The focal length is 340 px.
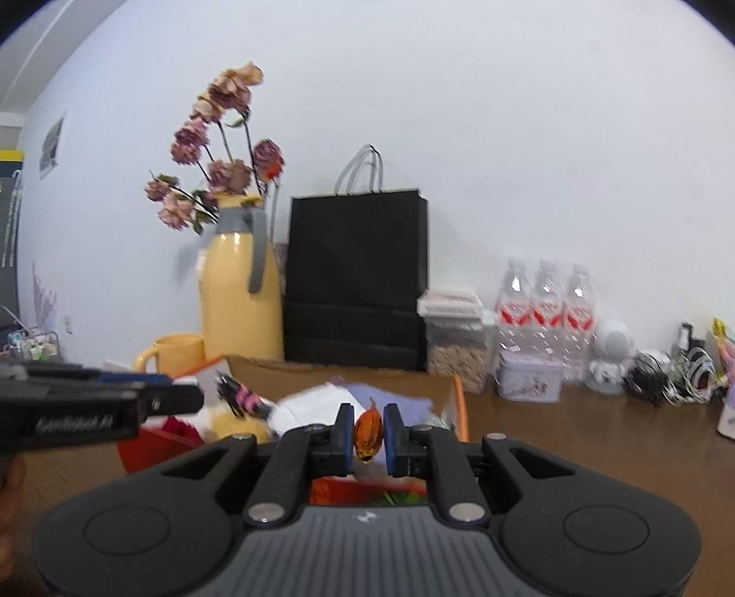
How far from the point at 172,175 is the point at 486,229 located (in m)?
0.87

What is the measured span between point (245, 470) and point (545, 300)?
596mm

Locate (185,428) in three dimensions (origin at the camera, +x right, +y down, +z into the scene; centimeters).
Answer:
(-17.0, 9.0, 27.7)

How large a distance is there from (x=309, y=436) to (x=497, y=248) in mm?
602

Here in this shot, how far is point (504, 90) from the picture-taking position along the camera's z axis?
0.52m

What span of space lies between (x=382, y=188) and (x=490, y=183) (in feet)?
0.71

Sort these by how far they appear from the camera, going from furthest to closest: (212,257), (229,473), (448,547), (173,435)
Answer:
(212,257) > (173,435) > (229,473) > (448,547)

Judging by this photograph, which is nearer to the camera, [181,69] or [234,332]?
[234,332]

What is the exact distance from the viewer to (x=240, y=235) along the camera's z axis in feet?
1.62

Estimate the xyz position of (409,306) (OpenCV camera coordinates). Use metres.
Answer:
(0.067, -0.039, 0.554)

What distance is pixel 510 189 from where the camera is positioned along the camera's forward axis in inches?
22.46

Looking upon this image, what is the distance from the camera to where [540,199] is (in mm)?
555

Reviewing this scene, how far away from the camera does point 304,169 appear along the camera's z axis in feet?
2.24

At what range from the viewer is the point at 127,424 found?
0.314ft

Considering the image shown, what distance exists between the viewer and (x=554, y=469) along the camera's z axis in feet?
0.23

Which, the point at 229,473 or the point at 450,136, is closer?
the point at 229,473

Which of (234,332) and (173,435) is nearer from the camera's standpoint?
(173,435)

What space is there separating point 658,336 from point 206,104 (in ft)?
3.31

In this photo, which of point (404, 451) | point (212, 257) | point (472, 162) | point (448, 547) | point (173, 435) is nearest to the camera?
point (448, 547)

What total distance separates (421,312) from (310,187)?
1.299 feet

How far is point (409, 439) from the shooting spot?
0.10m

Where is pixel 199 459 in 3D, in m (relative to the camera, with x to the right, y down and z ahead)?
(-0.043, 0.033, 0.076)

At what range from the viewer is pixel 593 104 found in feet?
1.53
